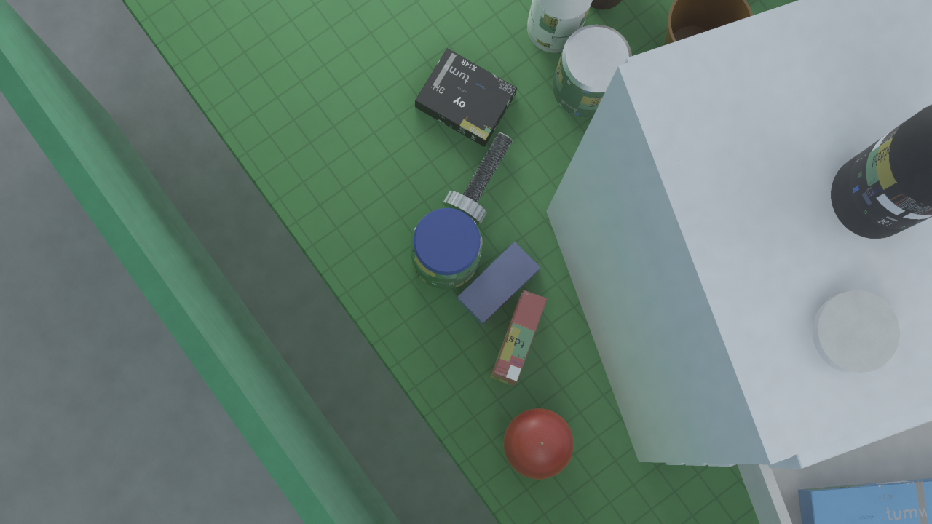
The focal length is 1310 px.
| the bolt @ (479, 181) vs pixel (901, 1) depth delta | 0.5 meters. |
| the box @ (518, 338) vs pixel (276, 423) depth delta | 0.2 meters. |
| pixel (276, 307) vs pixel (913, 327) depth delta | 1.2 meters. |
